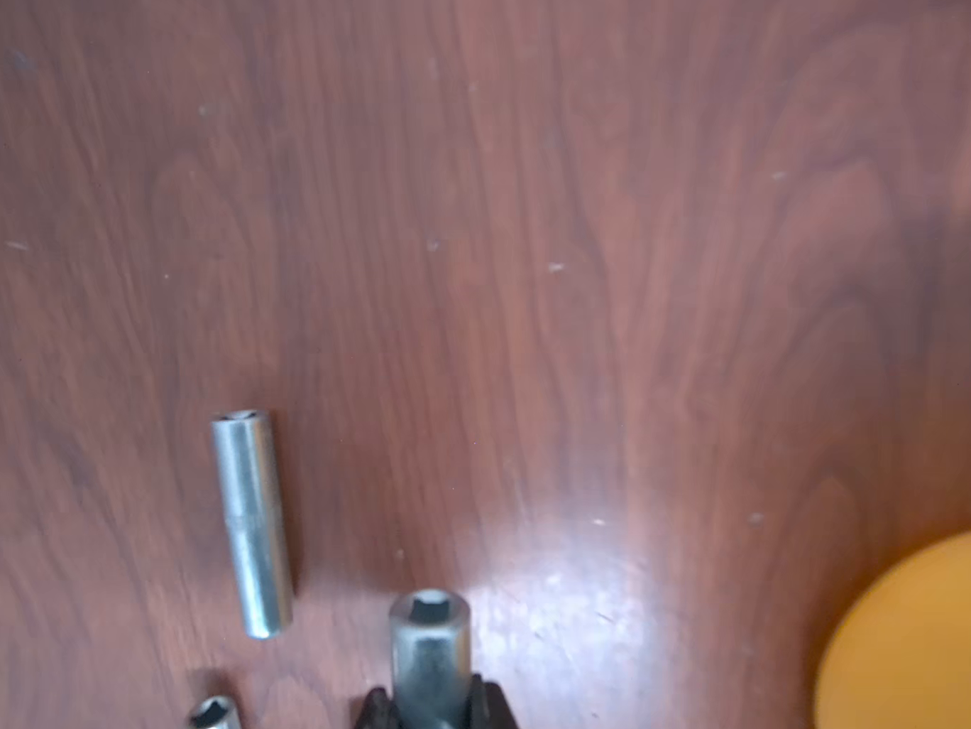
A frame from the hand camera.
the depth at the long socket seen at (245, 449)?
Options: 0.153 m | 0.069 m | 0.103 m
0.103 m
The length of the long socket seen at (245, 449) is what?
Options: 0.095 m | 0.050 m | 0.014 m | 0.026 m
0.050 m
